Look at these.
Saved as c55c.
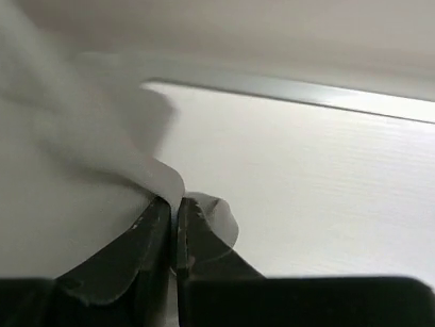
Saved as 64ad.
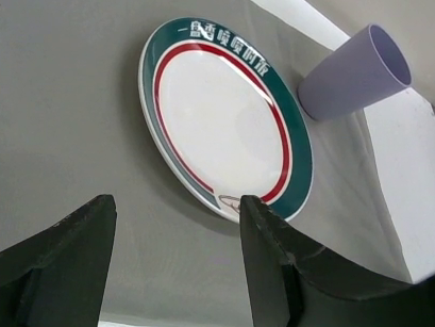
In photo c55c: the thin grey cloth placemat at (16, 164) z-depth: 13.3 in
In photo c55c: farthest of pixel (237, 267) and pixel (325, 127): pixel (325, 127)
